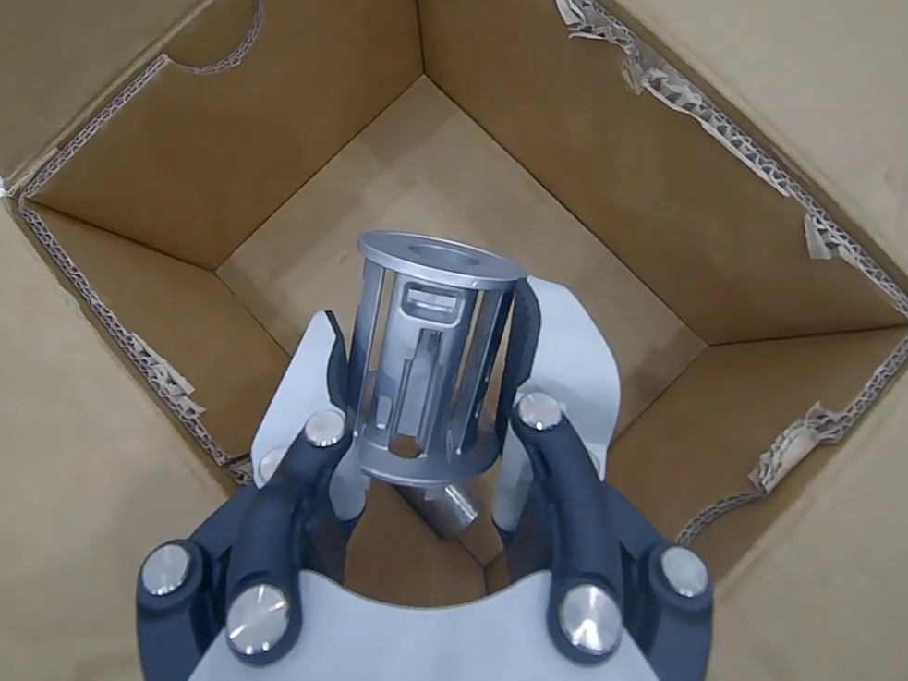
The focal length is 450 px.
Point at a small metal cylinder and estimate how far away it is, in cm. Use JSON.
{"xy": [432, 313], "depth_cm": 10.2}
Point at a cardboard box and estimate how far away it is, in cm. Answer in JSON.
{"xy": [219, 49], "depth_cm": 20.5}
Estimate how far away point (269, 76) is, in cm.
23.7
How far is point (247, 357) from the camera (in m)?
0.25
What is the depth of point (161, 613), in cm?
6.5
